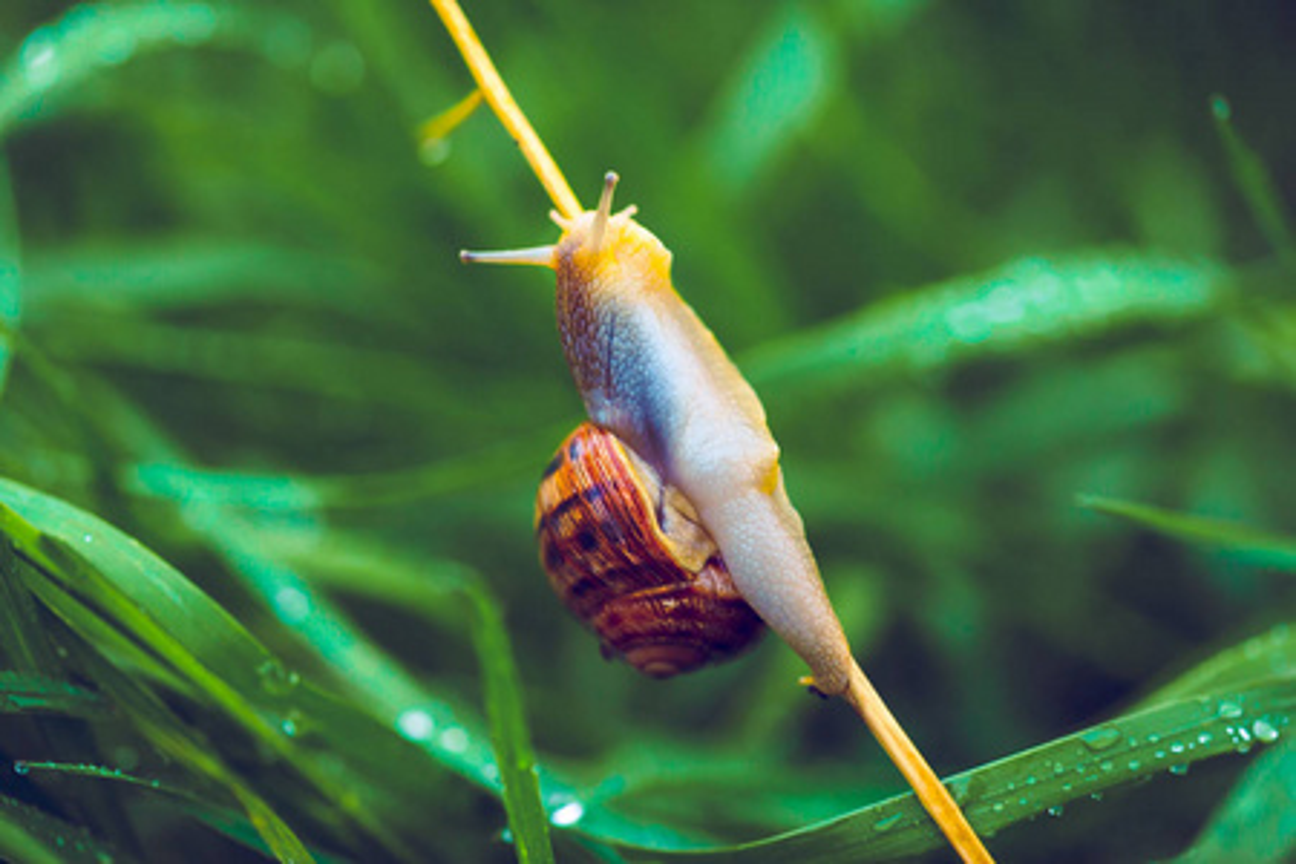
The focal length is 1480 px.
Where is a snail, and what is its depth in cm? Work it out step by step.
Position in the image: (684, 416)
Edges: (563, 220), (845, 692)
Size in the image = sqrt((845 - 563)^2 + (692 - 220)^2) = 550 px
True size ≈ 5.0 cm
Distance from the camera = focal length * true size / size in the image = 1480 * 5.0 / 550 = 13.5 cm
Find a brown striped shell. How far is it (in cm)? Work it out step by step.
Position in the image: (635, 560)
Edges: (557, 453), (712, 660)
Size in the image = sqrt((712 - 557)^2 + (660 - 453)^2) = 259 px
True size ≈ 2.2 cm
Distance from the camera = focal length * true size / size in the image = 1480 * 2.2 / 259 = 12.6 cm
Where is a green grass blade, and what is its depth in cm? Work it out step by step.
Position in the image: (992, 318)
Edges: (744, 364), (1222, 272)
Size in the image = sqrt((1222 - 744)^2 + (364 - 272)^2) = 487 px
True size ≈ 5.3 cm
Distance from the camera = focal length * true size / size in the image = 1480 * 5.3 / 487 = 16.1 cm
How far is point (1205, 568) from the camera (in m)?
0.175
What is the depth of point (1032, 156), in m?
0.207
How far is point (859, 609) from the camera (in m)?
0.177
